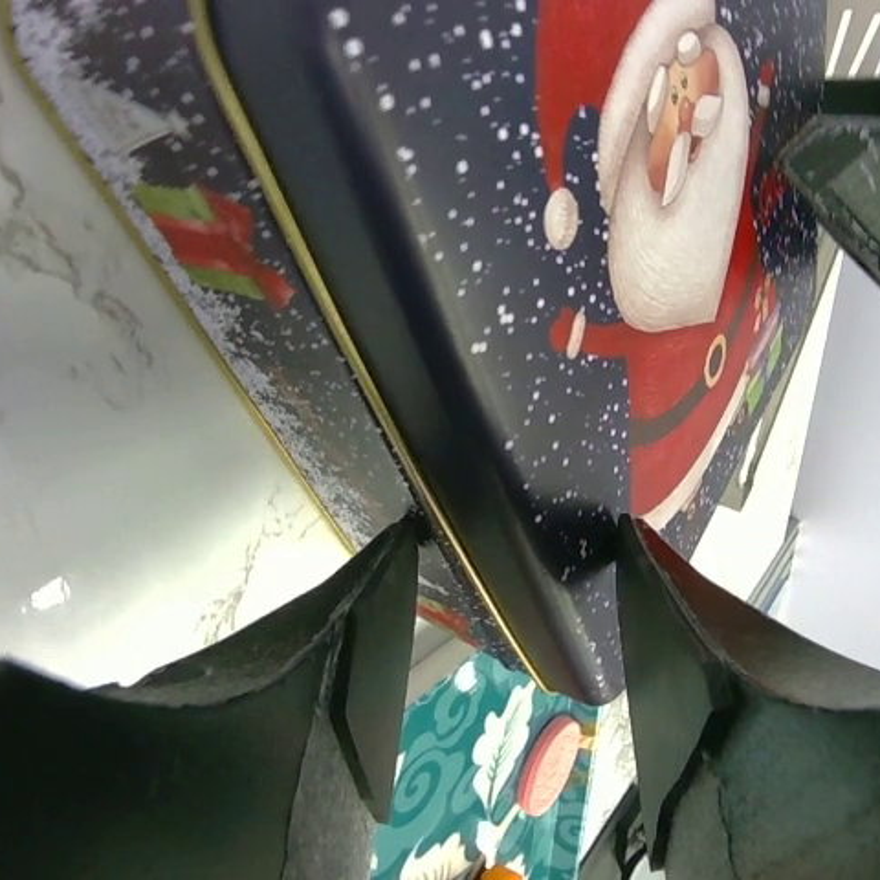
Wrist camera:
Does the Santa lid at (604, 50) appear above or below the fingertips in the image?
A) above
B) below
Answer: A
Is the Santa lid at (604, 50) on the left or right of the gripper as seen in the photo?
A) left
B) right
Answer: B
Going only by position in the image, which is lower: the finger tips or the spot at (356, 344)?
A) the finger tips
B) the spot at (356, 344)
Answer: A
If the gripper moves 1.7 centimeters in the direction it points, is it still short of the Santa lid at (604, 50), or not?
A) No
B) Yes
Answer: B
